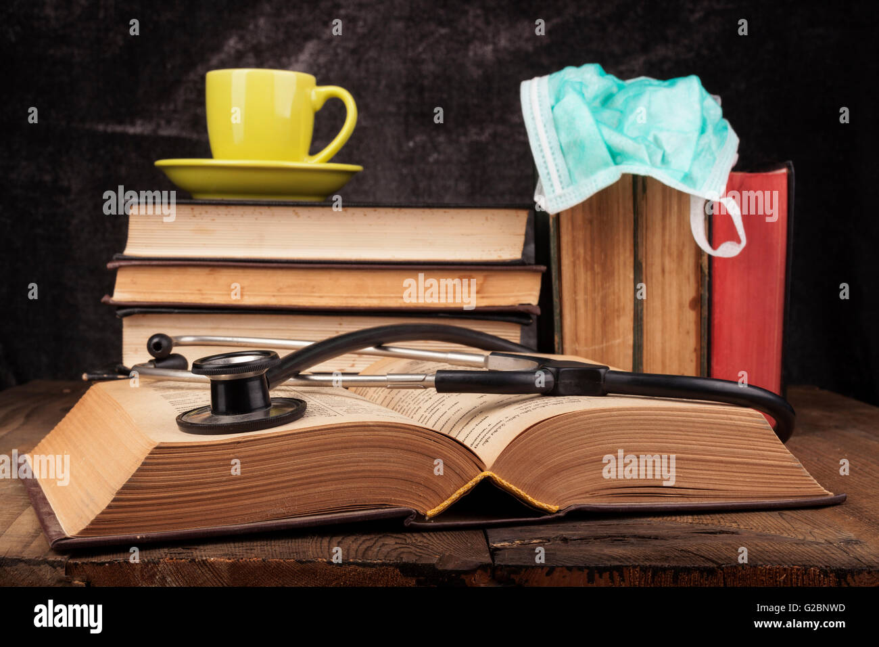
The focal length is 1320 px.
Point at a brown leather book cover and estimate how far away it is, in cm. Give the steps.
Pixel: (399, 516)
Endpoints: (49, 528), (842, 497)
Apparent size = √((842 − 49)² + (528 − 497)²) = 794 px
Real size ≈ 33.7 cm
Depth = focal length × real size / apparent size = 1320 × 33.7 / 794 = 56.0 cm
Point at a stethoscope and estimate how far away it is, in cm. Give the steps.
Pixel: (504, 377)
Endpoints: (124, 371), (783, 398)
Apparent size = √((783 − 124)² + (398 − 371)²) = 660 px
Real size ≈ 30.6 cm
Depth = focal length × real size / apparent size = 1320 × 30.6 / 660 = 61.2 cm
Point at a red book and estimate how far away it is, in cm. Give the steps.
Pixel: (752, 281)
Endpoints: (741, 381), (764, 172)
Apparent size = √((764 − 741)² + (381 − 172)²) = 210 px
Real size ≈ 12.0 cm
Depth = focal length × real size / apparent size = 1320 × 12.0 / 210 = 75.4 cm
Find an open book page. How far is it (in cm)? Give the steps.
Pixel: (193, 395)
Endpoints: (92, 387), (412, 421)
Apparent size = √((412 − 92)² + (421 − 387)²) = 322 px
Real size ≈ 14.8 cm
Depth = focal length × real size / apparent size = 1320 × 14.8 / 322 = 60.7 cm
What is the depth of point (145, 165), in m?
1.014
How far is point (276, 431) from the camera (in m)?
0.542
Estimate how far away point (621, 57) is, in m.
0.995
